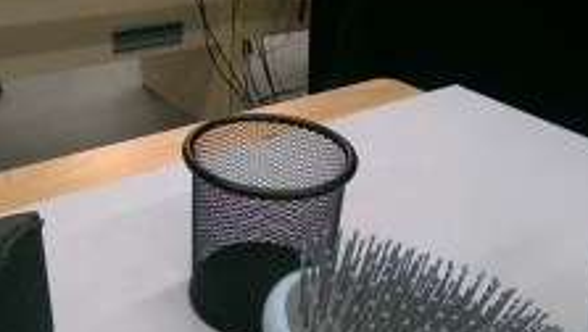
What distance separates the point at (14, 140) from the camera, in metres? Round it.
It's roughly 1.75 m from the lens.
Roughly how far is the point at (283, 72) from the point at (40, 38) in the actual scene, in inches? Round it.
~33 in
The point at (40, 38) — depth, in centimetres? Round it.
Its depth is about 139 cm.
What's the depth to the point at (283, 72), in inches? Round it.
The depth is 79 in.
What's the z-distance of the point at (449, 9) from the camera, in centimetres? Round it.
I'd say 160 cm.
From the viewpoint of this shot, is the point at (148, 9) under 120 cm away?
No
